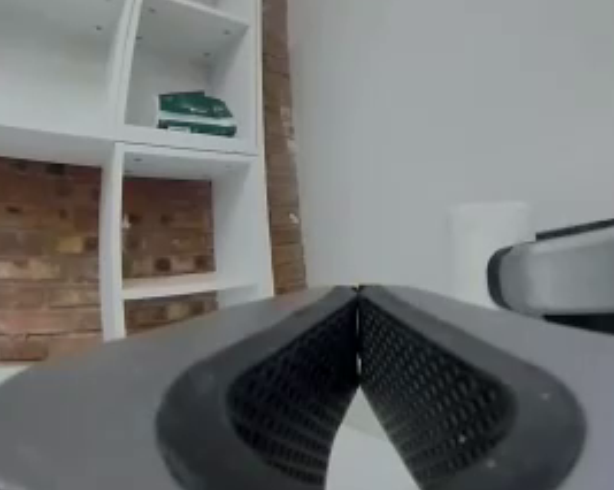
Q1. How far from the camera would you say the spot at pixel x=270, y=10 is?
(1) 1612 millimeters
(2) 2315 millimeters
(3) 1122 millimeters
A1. 3

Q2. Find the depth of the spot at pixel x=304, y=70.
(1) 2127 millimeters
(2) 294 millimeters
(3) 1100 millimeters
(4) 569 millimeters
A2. 3

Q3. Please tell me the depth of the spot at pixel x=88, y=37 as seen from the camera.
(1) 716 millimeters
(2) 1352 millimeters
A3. 1

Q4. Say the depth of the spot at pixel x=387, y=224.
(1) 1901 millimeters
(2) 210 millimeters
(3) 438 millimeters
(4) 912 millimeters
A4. 4

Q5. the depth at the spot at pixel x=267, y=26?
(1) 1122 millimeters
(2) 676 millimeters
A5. 1

